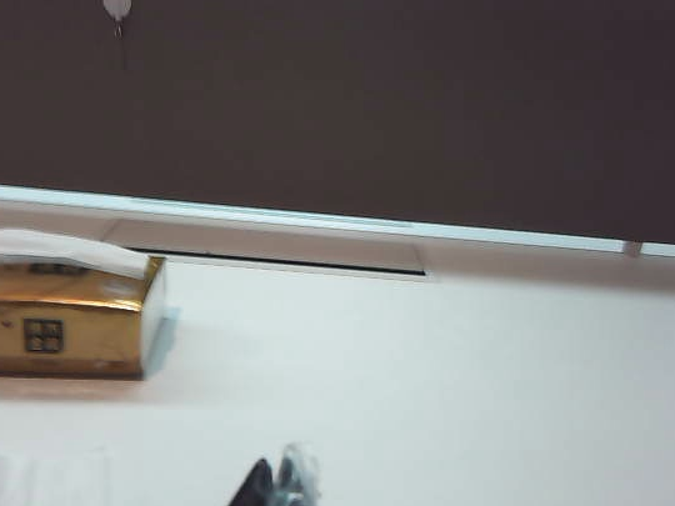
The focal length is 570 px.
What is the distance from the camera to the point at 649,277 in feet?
2.42

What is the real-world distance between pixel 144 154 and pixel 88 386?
378mm

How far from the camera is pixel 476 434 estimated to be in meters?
0.41

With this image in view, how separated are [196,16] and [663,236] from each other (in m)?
0.66

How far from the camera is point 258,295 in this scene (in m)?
0.57

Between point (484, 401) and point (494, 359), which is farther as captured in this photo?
point (494, 359)

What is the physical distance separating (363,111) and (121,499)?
0.51 m

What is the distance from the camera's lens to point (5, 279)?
40.4cm

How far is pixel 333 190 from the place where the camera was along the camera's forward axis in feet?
2.42

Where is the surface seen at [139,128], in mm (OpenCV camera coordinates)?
(-244, -154, 697)

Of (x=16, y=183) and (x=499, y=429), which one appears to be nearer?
(x=499, y=429)

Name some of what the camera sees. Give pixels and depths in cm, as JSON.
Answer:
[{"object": "box", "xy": [49, 325], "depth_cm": 39.6}]

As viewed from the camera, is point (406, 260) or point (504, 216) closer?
point (406, 260)

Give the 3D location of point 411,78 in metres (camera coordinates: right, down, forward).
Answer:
(0.089, -0.210, 0.682)

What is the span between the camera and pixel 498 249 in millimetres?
779

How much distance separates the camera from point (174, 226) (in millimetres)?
721

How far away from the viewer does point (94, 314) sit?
0.40 m

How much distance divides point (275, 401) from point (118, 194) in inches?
17.10
